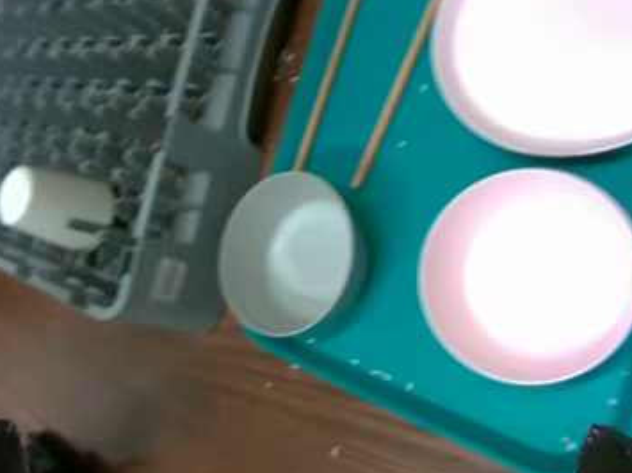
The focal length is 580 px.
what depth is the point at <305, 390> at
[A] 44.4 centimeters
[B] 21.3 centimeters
[A] 44.4 centimeters
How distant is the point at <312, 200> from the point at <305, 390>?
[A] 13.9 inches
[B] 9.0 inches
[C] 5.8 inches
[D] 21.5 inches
[C] 5.8 inches
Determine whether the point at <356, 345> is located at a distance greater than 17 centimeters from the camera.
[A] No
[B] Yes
[B] Yes
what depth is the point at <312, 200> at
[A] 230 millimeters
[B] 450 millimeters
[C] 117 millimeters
[B] 450 millimeters
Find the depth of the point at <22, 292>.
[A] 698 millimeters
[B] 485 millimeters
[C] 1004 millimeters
[A] 698 millimeters
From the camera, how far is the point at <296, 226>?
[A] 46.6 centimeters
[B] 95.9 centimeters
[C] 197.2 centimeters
[A] 46.6 centimeters
